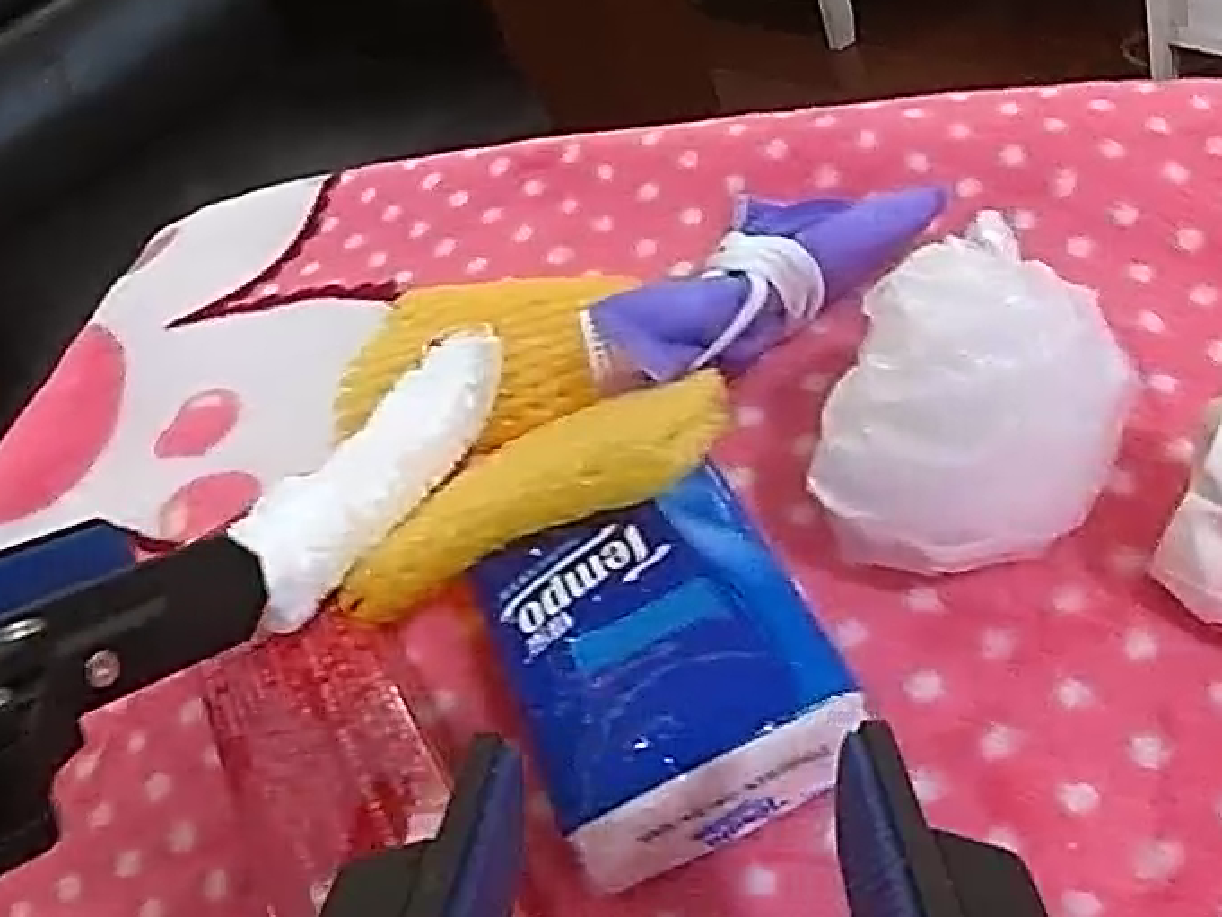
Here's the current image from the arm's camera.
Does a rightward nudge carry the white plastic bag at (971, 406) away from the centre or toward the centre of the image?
away from the centre
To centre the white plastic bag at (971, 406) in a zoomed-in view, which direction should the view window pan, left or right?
right
